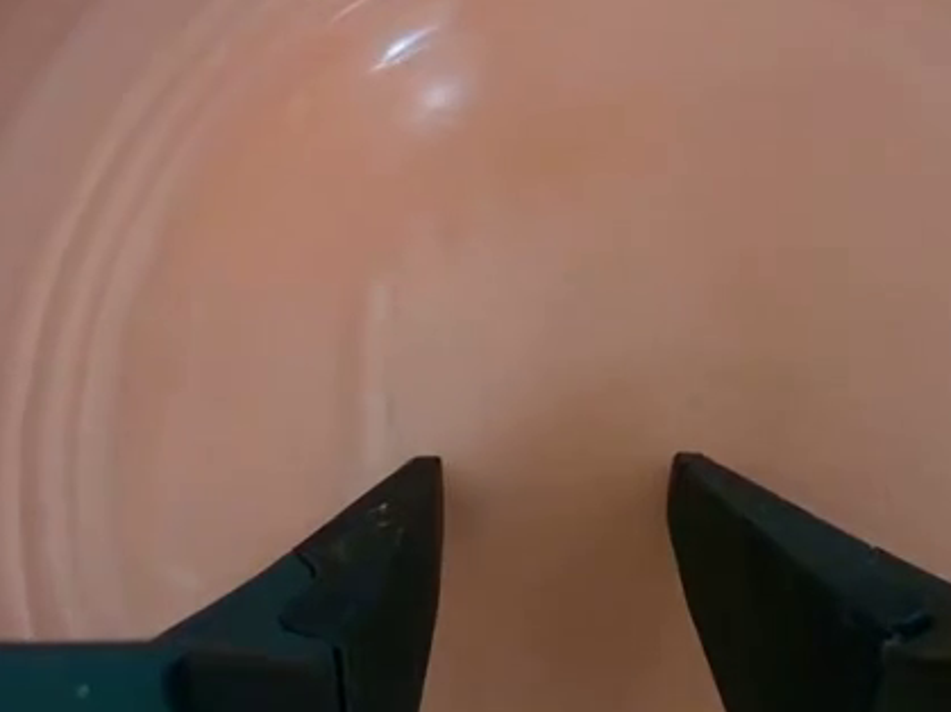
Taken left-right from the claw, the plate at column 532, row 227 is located 0.4 centimeters to the left.
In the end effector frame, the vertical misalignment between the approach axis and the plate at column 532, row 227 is 3.7 centimeters up.
